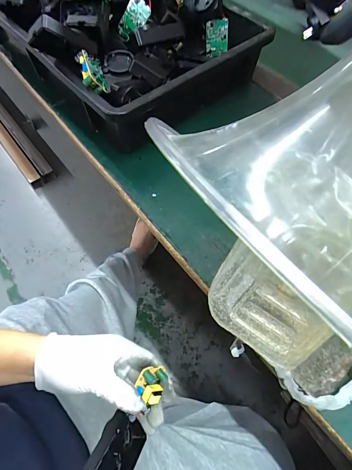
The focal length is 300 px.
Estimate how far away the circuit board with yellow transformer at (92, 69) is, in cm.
36.3
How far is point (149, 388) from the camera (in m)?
0.294
